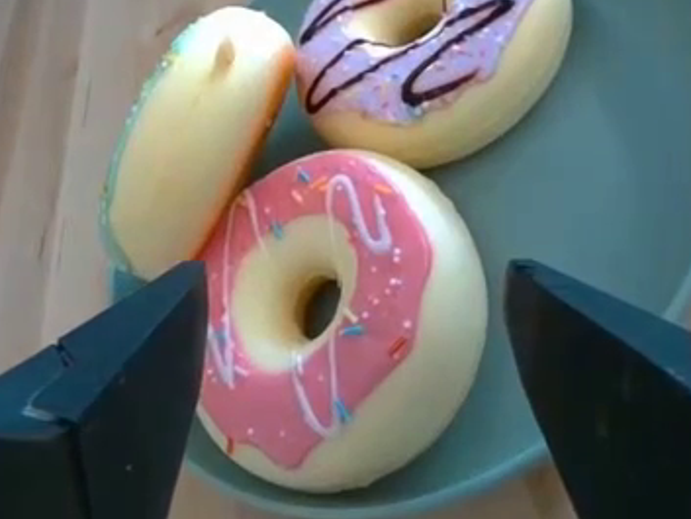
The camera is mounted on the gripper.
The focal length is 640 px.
Q: Do we move right or left to line up with the cream donut near 210,98?
A: left
Q: In the end effector's frame, where vertically is the cream donut near 210,98 compared with the gripper's line of pointing? (in centimeters) Digits only. Positive means down.
A: -2.1
Q: Please estimate how far the cream donut near 210,98 lies ahead of the gripper tips along its pointing axis. (in centimeters) Digits only.
A: 5.9
